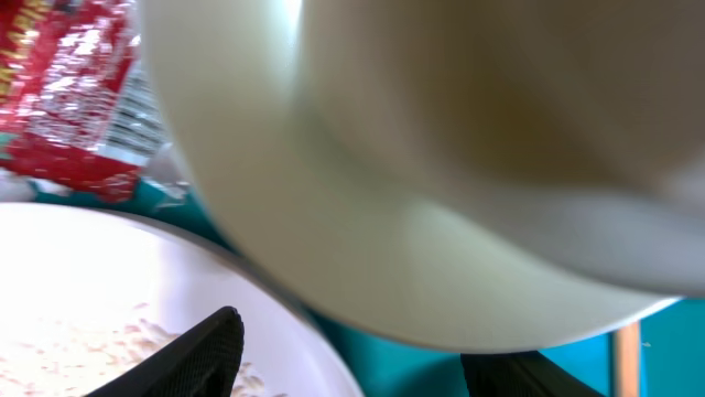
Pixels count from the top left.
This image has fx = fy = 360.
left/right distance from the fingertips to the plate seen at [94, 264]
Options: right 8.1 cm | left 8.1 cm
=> left 8.1 cm
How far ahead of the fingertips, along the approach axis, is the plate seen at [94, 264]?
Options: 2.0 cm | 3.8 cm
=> 2.0 cm
